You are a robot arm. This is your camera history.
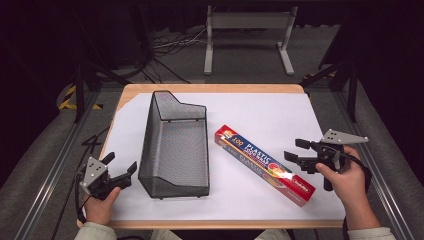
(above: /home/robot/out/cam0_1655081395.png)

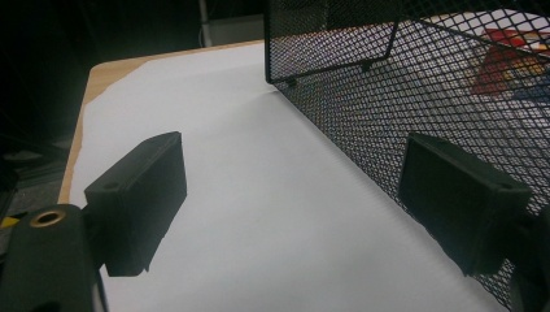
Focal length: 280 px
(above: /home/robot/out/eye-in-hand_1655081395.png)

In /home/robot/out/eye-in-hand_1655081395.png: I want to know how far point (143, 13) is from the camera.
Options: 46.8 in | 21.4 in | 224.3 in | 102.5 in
46.8 in
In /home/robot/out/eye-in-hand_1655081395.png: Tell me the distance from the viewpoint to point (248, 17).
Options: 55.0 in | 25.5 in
55.0 in
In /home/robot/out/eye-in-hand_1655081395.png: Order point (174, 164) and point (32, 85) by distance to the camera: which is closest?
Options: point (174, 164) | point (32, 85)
point (174, 164)
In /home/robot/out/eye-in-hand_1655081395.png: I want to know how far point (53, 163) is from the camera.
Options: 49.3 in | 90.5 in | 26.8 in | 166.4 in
49.3 in
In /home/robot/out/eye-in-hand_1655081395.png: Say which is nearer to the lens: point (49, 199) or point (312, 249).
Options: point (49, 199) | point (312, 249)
point (312, 249)
